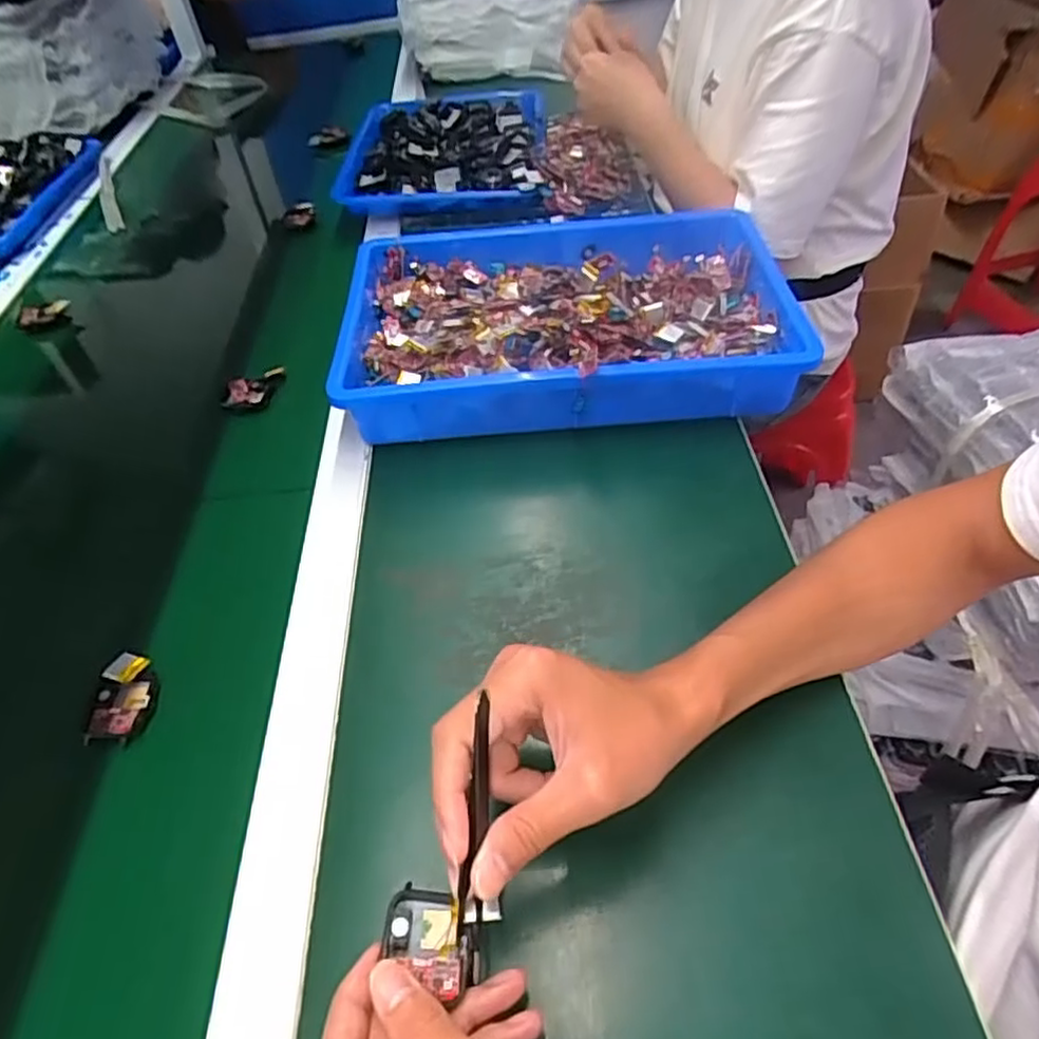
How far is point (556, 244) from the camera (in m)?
0.59
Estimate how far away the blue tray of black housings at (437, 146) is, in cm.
92.0
